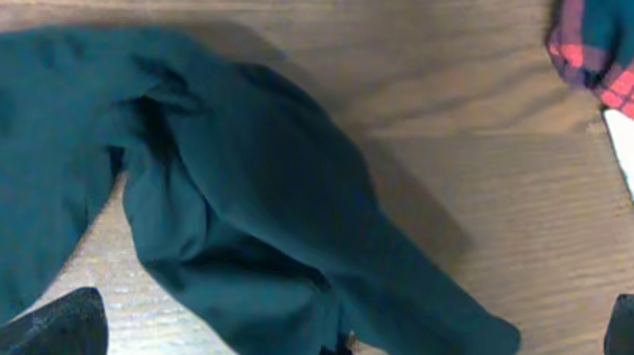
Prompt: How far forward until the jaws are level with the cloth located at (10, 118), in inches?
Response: around 6.5 inches

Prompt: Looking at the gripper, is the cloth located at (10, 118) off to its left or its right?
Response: left

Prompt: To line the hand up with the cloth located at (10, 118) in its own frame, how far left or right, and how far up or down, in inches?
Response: 6.9 inches to the left / 0.8 inches down

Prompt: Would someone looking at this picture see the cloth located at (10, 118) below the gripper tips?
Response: no

